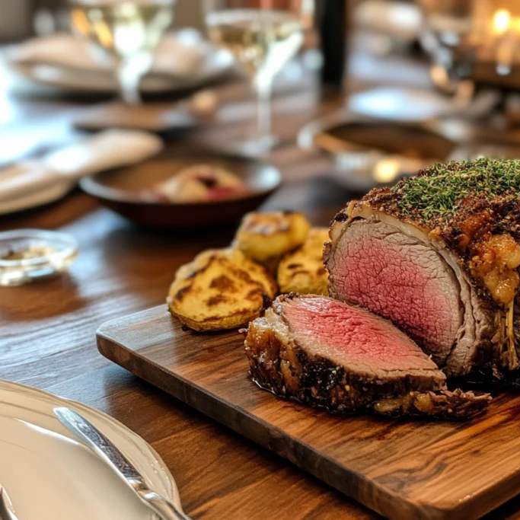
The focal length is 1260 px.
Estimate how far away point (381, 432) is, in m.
0.664
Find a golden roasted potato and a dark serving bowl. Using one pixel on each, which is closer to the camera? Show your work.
Golden roasted potato: pixel (219, 291), depth ≈ 76.5 cm
Dark serving bowl: pixel (173, 214), depth ≈ 91.3 cm
Depths: 76.5 < 91.3
Answer: golden roasted potato
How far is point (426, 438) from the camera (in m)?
0.659
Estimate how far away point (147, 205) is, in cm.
90.3
